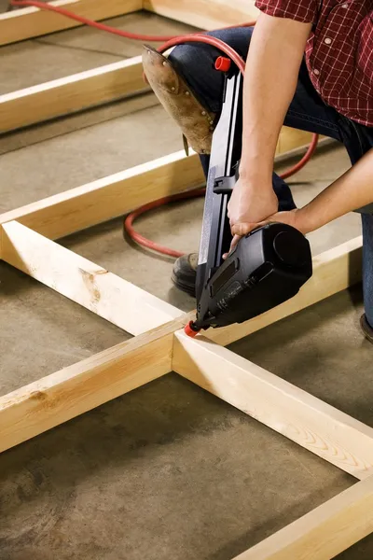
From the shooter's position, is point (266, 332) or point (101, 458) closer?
point (101, 458)

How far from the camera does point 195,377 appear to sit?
2137mm

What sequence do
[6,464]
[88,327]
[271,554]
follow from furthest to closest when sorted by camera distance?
1. [88,327]
2. [6,464]
3. [271,554]

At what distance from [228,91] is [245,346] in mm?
651

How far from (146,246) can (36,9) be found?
6.68ft

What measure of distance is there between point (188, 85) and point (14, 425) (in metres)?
0.98

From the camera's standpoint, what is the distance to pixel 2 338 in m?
2.29

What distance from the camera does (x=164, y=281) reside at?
2.57m

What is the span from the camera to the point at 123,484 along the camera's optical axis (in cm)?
184

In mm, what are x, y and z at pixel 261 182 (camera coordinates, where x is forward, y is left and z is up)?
(1899, -162, 210)

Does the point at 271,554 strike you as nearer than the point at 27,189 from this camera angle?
Yes

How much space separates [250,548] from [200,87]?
47.8 inches

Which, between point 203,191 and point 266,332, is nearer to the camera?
point 266,332

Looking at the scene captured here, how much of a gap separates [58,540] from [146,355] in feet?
1.74

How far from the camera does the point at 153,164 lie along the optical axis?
2938 millimetres

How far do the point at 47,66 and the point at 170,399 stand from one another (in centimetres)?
238

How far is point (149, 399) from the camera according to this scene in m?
2.10

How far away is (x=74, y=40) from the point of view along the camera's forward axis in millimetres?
4348

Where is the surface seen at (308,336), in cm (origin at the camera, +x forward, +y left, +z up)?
(235, -32, -15)

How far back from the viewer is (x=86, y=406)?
2029mm

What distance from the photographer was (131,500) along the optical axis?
1.80 metres

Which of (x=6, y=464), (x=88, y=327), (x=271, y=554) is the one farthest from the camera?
(x=88, y=327)

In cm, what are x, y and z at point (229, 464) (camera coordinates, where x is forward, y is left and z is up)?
(191, -9, -40)
